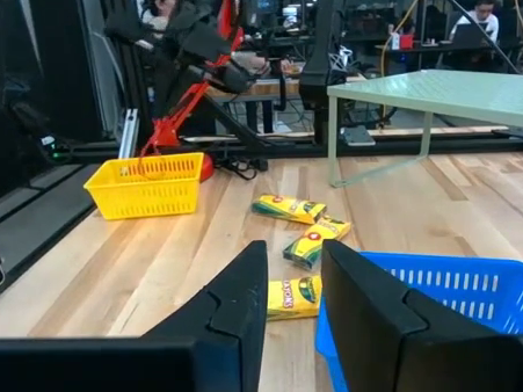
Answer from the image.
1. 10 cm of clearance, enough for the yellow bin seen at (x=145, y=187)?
no
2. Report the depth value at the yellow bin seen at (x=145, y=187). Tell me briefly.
Roughly 50.0 cm.
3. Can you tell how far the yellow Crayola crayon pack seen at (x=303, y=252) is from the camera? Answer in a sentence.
The depth is 39.4 cm.
